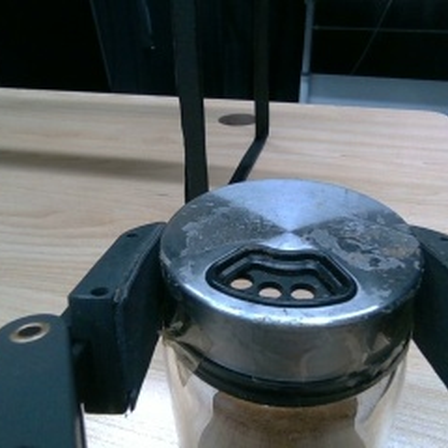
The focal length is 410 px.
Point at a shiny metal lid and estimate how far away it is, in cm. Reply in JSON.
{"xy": [290, 256], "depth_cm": 8.3}
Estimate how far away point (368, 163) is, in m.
0.38
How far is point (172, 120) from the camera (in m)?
0.49
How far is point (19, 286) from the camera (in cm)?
23.6
